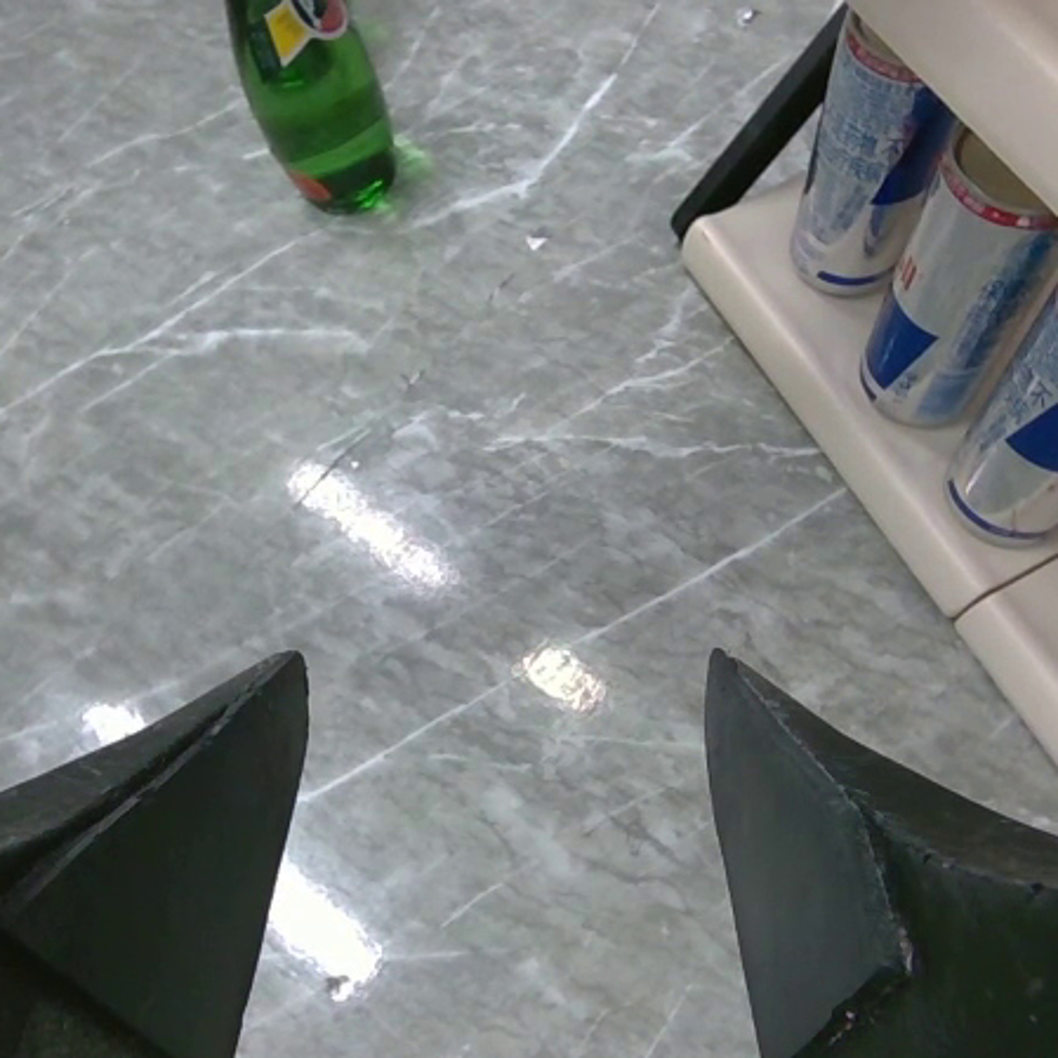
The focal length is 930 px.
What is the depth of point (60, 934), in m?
0.074
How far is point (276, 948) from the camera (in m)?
0.394
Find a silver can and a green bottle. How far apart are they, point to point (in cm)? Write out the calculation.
Silver can: pixel (880, 140), depth ≈ 35.7 cm
Green bottle: pixel (298, 48), depth ≈ 43.5 cm
Gap in the image plane ≈ 25.8 cm
Depth gap = 43.5 − 35.7 = 7.8 cm
Distance = √(gap in the image plane² + depth gap²) = √(25.8² + 7.8²) = 27.0 cm
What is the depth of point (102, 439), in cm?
49.9
